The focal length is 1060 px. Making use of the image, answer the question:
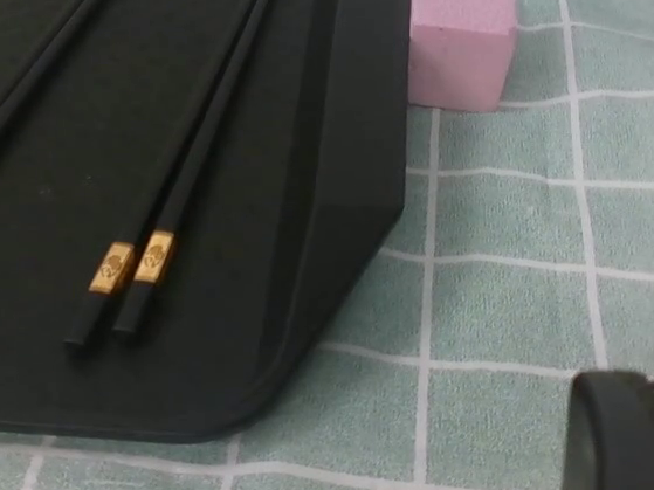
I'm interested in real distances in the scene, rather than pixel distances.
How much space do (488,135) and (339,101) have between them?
7.2 centimetres

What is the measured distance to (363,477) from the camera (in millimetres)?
275

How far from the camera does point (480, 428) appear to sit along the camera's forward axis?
0.285m

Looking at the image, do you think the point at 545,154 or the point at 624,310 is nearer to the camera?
the point at 624,310

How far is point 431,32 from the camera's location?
14.19 inches

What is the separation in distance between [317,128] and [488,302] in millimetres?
75

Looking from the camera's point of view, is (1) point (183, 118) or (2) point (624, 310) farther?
(1) point (183, 118)

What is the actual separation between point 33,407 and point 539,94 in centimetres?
21.9

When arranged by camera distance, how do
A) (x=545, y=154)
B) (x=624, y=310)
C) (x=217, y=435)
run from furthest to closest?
(x=545, y=154) > (x=624, y=310) > (x=217, y=435)

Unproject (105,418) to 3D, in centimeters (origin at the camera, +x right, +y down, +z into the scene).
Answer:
(-5.7, 4.4, 27.3)

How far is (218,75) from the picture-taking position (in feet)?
1.286

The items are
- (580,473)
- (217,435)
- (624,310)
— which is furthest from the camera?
(624,310)

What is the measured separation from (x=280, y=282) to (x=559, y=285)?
8.5 centimetres

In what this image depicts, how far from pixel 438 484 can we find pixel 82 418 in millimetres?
92

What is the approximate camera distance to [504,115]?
0.385 m

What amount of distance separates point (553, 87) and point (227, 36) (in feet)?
0.412

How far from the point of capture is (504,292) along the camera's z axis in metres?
0.322

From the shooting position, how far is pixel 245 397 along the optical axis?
271 millimetres

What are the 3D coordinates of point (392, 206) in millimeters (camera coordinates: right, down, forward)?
(18, -11, 296)

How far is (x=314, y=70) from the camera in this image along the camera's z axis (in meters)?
0.388

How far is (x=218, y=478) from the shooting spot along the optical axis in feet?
0.902

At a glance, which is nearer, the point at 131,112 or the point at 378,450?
the point at 378,450

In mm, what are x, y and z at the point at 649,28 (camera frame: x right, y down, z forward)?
(132, -89, 435)
